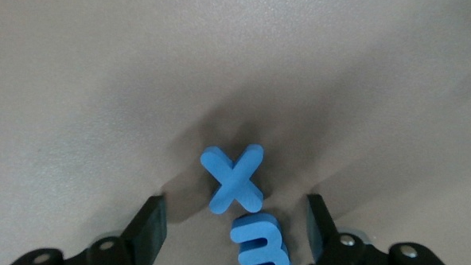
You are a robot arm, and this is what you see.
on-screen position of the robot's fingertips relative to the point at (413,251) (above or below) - Above
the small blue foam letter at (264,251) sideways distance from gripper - Right by 0.6 in
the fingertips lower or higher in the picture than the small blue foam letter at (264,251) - Higher
